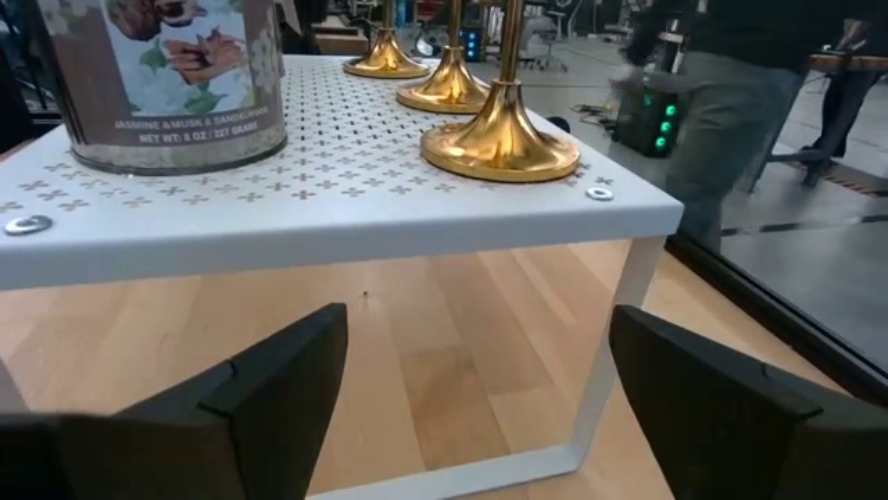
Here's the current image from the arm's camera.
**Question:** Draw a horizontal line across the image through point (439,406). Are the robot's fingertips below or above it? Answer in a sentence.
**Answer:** In the image, the robot's fingertips are above point (439,406).

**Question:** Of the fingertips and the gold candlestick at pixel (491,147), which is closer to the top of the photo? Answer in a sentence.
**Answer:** The gold candlestick at pixel (491,147) is closer to the top edge than the fingertips.

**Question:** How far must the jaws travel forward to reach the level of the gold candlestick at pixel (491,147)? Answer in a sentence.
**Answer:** Counting only the direction the gripper points, the gold candlestick at pixel (491,147) is ahead of the jaw tips by 7.5 centimeters.

